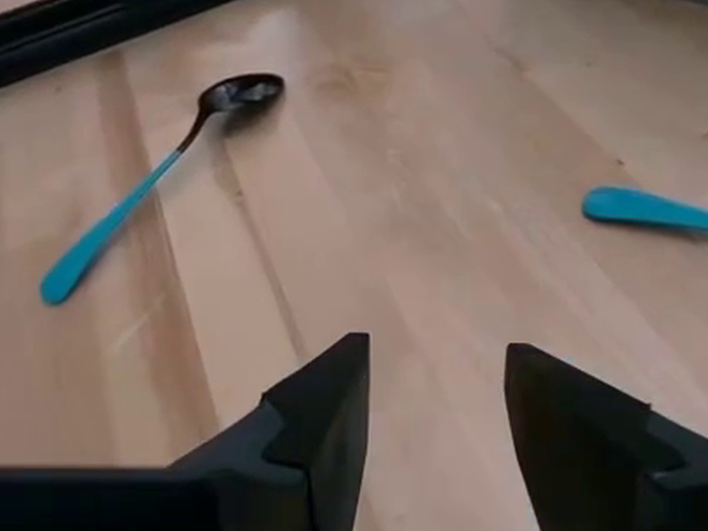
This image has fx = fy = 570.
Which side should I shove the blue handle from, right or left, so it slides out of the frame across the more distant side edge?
right

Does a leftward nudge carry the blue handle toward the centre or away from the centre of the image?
toward the centre

